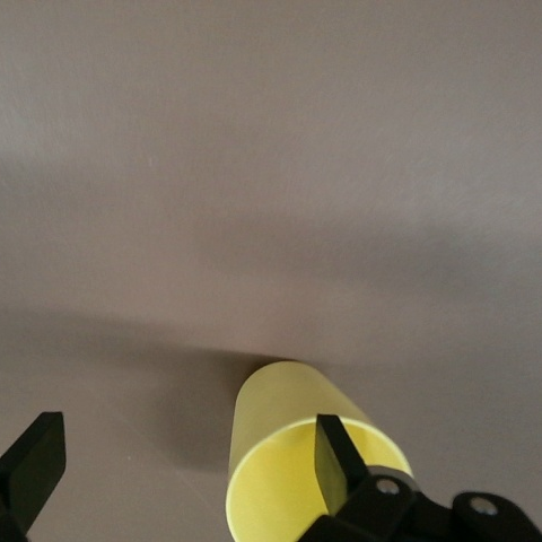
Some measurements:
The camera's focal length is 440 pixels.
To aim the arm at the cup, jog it 0.038 m right and 0.047 m down.
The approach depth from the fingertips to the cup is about 0.038 m.
